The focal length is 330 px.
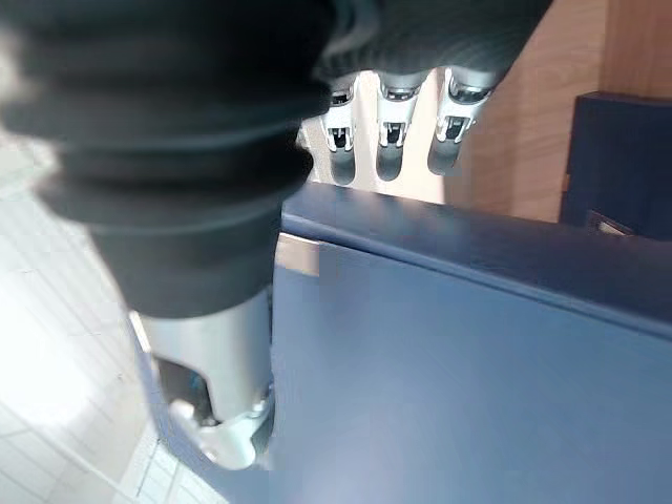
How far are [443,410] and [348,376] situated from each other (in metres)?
0.032

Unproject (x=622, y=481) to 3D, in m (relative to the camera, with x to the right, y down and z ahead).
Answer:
(0.076, 0.053, 0.082)

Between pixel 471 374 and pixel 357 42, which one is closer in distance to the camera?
pixel 357 42

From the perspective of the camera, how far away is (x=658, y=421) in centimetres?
7.1

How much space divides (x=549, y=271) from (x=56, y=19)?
0.333ft

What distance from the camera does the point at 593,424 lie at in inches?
3.11

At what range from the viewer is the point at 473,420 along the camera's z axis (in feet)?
0.319

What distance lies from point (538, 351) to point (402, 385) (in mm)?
41

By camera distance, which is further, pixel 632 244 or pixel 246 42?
pixel 632 244

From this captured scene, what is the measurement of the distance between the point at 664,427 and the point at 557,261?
42 mm

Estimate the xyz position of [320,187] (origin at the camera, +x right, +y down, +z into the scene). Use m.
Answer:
(0.000, -0.034, 0.141)

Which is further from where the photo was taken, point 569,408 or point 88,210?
point 569,408

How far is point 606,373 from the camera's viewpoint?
7.2cm

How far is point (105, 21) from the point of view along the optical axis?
0.133 feet

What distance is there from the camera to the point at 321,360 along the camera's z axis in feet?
0.393

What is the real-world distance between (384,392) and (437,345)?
0.097 feet

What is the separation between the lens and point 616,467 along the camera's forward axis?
0.081 m

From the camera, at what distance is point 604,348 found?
70 mm

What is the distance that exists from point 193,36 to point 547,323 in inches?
3.34

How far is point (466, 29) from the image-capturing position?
6.5 cm

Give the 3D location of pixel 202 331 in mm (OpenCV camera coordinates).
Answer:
(-25, 13, 69)
